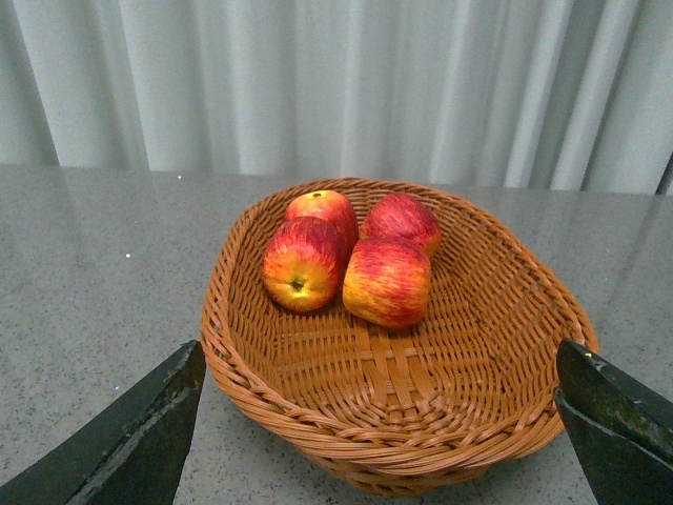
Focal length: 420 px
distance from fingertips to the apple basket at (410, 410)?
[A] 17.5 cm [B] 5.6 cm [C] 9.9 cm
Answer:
A
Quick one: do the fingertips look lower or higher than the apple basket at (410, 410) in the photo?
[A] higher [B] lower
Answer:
A
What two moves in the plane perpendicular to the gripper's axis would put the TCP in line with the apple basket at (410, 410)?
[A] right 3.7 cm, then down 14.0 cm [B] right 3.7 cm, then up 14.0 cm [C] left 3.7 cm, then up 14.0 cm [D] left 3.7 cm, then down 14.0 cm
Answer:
A
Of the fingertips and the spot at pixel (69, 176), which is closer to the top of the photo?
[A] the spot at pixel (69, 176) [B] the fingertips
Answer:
A
